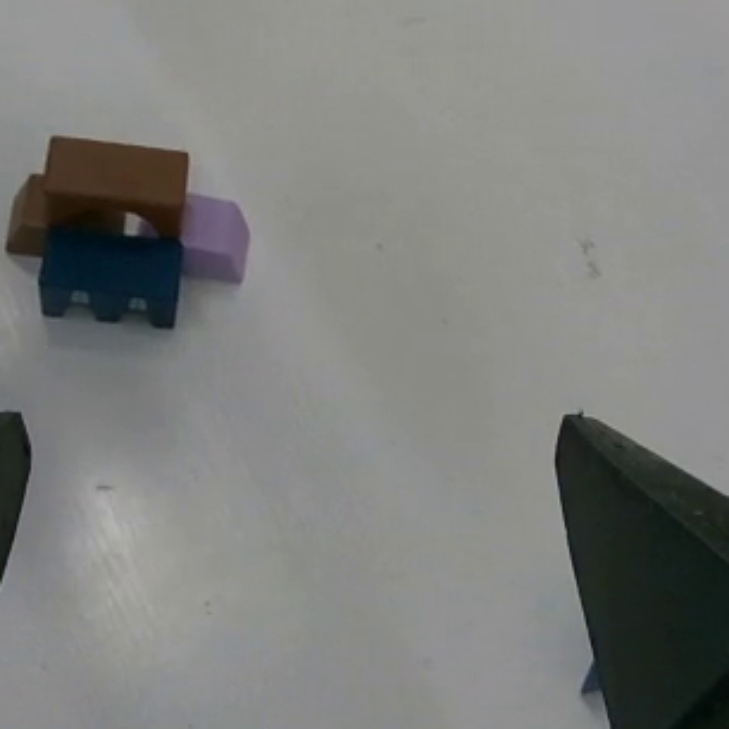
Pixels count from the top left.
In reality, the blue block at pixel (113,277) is 38 millimetres wide.
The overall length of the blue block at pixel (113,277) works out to 58 millimetres.
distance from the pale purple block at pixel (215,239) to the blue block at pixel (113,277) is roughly 51 millimetres
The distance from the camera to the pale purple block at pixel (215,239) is 426 millimetres.
